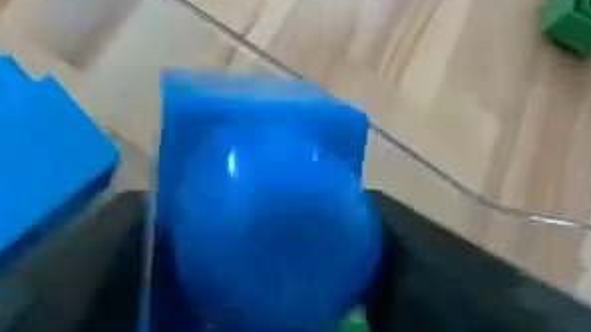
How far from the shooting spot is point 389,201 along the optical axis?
106mm

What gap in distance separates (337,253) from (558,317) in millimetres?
27

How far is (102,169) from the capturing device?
0.20 meters

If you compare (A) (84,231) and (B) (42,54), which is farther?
(B) (42,54)

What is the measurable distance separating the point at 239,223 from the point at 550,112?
281mm

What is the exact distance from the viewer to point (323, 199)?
86mm

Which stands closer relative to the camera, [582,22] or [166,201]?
[166,201]

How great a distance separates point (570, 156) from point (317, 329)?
0.887 feet

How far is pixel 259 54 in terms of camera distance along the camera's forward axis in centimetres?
28.0

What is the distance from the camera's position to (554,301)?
0.07 meters

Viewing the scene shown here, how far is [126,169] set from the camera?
240 millimetres

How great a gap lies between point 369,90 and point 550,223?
0.10 meters

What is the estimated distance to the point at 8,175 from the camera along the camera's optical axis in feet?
0.61

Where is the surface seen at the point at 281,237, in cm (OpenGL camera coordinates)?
(-0.2, -0.9, -8.5)

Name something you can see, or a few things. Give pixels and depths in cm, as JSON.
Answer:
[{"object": "blue block", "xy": [255, 225], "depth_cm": 8.4}]

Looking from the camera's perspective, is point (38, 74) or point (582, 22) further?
point (582, 22)

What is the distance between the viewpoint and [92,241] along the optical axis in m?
0.08

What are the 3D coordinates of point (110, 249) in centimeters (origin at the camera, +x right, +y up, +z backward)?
(-2.3, -1.0, -7.9)
